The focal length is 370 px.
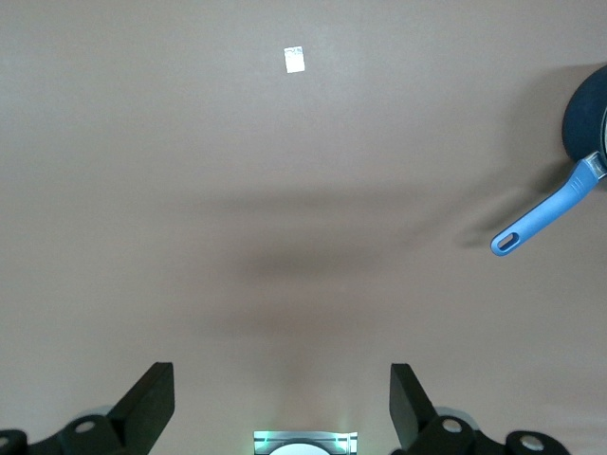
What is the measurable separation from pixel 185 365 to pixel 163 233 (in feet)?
0.81

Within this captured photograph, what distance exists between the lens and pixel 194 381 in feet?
2.16

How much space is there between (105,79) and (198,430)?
0.63 metres

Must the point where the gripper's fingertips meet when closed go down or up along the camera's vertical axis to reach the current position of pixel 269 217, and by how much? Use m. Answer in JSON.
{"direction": "up", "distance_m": 0.084}

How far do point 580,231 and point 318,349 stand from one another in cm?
45.4

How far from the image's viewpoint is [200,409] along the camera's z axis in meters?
0.68

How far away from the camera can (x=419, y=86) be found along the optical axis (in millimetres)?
501

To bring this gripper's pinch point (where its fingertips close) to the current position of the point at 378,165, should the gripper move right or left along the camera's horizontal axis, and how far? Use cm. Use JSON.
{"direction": "right", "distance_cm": 11.6}

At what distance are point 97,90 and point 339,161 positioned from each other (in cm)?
35.5

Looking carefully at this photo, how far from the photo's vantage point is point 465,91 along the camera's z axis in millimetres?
501

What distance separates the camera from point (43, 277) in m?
0.60

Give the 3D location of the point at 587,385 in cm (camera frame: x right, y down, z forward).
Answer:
(49.6, 27.1, 64.3)

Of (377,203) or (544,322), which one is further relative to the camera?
(544,322)

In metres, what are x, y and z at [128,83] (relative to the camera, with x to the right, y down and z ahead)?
(-0.247, -0.206, 0.507)

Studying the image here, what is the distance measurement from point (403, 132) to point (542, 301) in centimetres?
36.5

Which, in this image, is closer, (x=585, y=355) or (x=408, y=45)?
(x=408, y=45)

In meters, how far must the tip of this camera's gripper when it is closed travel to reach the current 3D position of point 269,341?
0.49

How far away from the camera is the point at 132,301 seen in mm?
612

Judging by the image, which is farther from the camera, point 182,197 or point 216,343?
point 216,343

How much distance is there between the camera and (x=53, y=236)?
57.9 centimetres

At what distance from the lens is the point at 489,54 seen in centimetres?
48.7

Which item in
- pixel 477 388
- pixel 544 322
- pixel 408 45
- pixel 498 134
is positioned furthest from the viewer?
pixel 477 388

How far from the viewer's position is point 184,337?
2.071ft

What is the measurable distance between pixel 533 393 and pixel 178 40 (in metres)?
0.81

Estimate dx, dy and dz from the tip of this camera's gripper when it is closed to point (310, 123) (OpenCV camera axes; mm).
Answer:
(16, -215, 355)

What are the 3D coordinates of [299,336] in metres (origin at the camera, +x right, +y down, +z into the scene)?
(-0.012, 0.178, 0.625)

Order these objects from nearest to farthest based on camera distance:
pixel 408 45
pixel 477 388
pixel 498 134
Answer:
pixel 408 45 → pixel 498 134 → pixel 477 388
